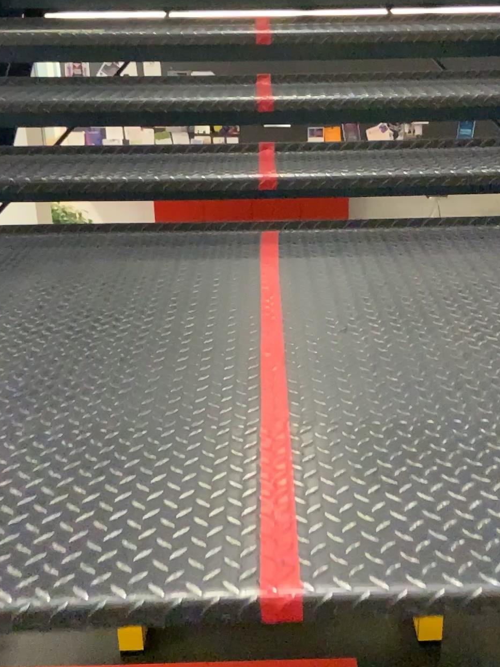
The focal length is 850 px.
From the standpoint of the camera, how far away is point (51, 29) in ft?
9.39

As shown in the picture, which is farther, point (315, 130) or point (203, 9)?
point (203, 9)

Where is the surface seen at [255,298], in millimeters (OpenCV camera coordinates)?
(13, -78, 1902)

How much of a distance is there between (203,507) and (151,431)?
23cm

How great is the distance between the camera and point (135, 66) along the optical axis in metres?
2.87

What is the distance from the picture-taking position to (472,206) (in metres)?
2.43

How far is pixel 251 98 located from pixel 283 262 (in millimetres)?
895

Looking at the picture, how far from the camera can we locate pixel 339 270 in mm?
2056

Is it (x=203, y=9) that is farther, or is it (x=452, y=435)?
(x=203, y=9)

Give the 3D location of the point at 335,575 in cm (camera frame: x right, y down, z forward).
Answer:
(10, 29, 103)

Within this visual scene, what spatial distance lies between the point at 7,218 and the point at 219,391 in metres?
1.28

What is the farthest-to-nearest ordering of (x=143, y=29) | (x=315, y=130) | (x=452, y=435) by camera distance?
1. (x=143, y=29)
2. (x=315, y=130)
3. (x=452, y=435)

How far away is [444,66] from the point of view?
2862 millimetres

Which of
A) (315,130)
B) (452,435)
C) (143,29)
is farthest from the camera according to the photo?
(143,29)

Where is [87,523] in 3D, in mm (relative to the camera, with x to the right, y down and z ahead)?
(-213, 249, 1139)

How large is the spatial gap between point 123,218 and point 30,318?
2.38 ft

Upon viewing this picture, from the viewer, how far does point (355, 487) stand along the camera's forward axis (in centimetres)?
119

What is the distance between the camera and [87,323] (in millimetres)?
1799

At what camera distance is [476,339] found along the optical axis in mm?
1648

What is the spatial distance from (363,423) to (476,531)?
31 centimetres

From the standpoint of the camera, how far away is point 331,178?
97.8 inches

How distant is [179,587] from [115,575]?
8 cm

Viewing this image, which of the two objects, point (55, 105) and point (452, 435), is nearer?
point (452, 435)
